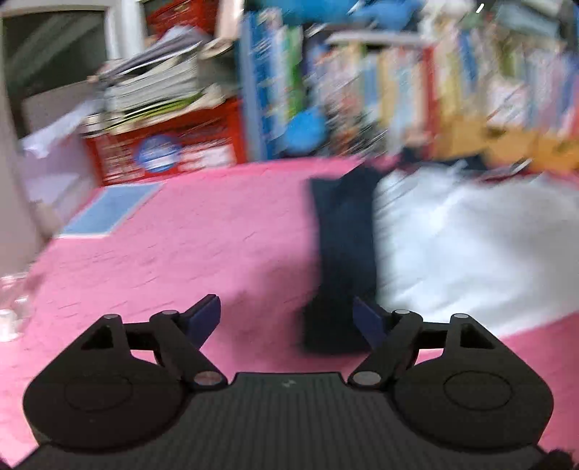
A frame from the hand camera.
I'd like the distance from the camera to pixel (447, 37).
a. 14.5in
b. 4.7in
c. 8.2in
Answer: a. 14.5in
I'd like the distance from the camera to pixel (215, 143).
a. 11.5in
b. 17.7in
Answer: b. 17.7in
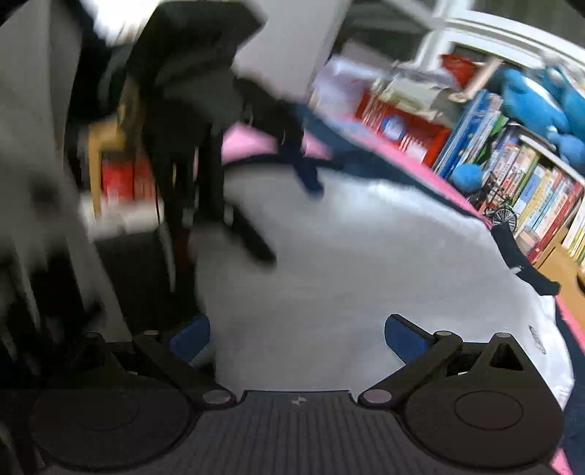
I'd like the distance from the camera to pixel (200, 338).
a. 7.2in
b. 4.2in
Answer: b. 4.2in
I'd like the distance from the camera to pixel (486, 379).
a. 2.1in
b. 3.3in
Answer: a. 2.1in
